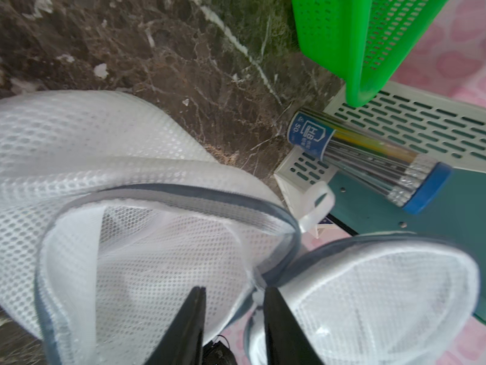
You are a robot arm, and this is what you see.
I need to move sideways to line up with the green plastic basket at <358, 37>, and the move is 0.095 m to the right.
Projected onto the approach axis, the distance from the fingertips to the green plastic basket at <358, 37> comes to 0.124 m.
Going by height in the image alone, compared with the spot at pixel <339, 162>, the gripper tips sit lower.
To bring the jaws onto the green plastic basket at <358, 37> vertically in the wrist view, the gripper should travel 0.110 m up.
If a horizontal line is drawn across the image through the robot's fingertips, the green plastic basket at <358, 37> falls above it.
